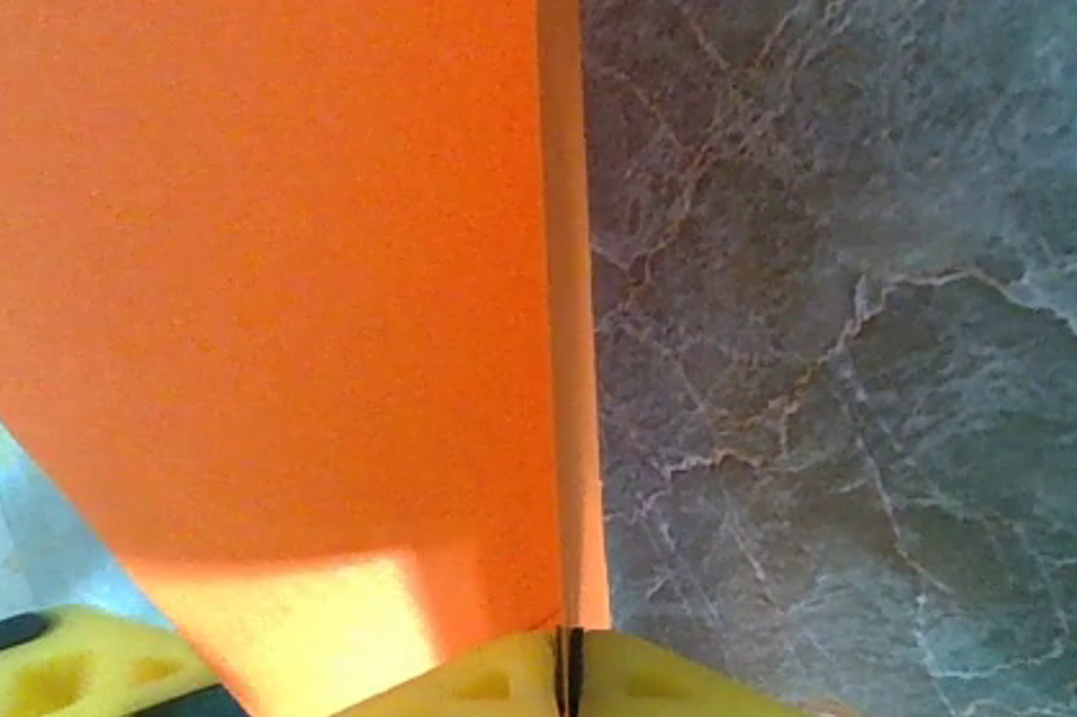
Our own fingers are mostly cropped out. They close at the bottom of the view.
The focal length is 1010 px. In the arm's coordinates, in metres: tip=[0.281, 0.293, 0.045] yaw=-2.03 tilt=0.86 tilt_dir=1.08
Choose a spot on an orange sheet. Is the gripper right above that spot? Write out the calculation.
Orange sheet: pixel (165, 52)
Where the gripper would land: (772, 561)
Error right in the image ≈ -0.045 m
Error up in the image ≈ 0.053 m
Image right, in the arm's axes = (cos(yaw), sin(yaw)) = (cos(-2.03), sin(-2.03)) = (-0.443, -0.896)
Image up, in the arm's axes = (-sin(yaw), cos(yaw)) = (0.896, -0.443)
Move = error right × image right + error up × image up = -0.045 × (-0.443, -0.896) + 0.053 × (0.896, -0.443) = (0.067, 0.017) m
New position = tip + move = (0.281, 0.293) + (0.067, 0.017) = (0.348, 0.310) m
Length of the move = √(0.067² + 0.017²) = 0.069 m
Lined up (within 0.02 m)? 0.069 ≥ 0.02, so no
